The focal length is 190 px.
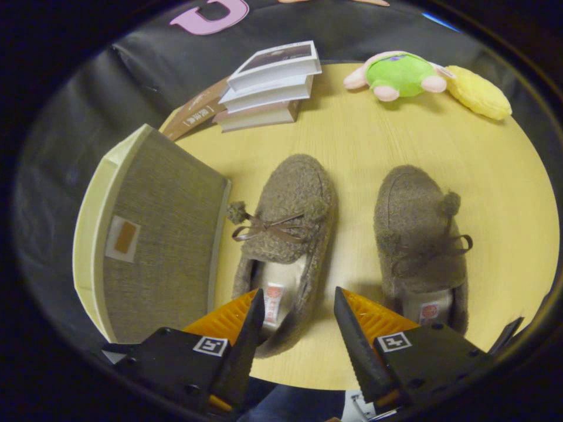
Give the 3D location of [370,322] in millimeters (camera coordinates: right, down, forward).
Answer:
(47, 70, 80)

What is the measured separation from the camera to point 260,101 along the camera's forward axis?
296mm

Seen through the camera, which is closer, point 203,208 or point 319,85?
point 203,208

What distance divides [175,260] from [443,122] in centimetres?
47.5

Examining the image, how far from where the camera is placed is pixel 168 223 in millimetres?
191

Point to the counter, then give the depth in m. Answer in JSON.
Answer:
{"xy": [366, 146], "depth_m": 0.245}

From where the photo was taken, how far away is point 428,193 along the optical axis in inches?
4.91

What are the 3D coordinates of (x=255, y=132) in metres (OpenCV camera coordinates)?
(-0.053, -0.175, 0.342)

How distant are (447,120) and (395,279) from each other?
0.342 meters

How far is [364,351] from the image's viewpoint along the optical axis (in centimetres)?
5.5

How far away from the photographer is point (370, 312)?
9.2 centimetres

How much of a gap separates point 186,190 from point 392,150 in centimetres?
28.4

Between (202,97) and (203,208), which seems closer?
(203,208)

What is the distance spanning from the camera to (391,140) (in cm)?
23.4

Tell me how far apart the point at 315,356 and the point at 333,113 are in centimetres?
42.3

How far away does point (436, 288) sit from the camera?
0.292ft

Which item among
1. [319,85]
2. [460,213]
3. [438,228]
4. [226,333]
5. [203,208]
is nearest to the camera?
[226,333]

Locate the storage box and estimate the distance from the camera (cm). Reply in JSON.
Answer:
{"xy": [155, 240], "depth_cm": 17.2}

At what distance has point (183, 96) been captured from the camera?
25.98 inches
